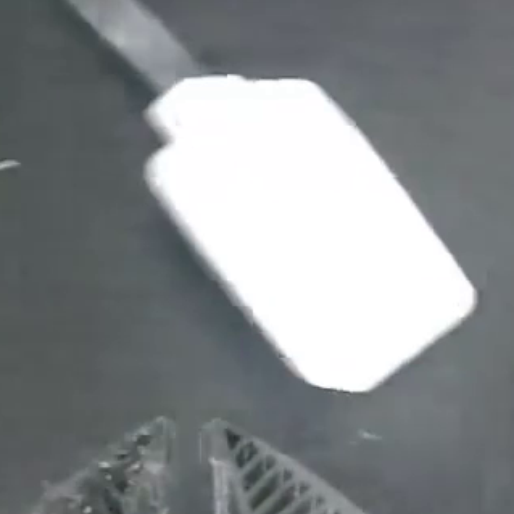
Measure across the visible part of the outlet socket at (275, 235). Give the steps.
Real span ≈ 3.9 cm
Edges: (218, 279), (380, 156)
Apparent span = √((380 − 218)² + (279 − 156)²) = 203 px
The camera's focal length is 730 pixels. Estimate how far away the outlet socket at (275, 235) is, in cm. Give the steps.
Distance = focal length × real span / apparent span = 730 × 3.9 / 203 = 14.0 cm
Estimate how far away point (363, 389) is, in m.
0.142
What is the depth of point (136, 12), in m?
0.134
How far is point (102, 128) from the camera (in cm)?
13.7
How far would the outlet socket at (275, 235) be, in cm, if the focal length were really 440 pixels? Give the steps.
Distance = focal length × real span / apparent span = 440 × 3.9 / 203 = 8.5 cm
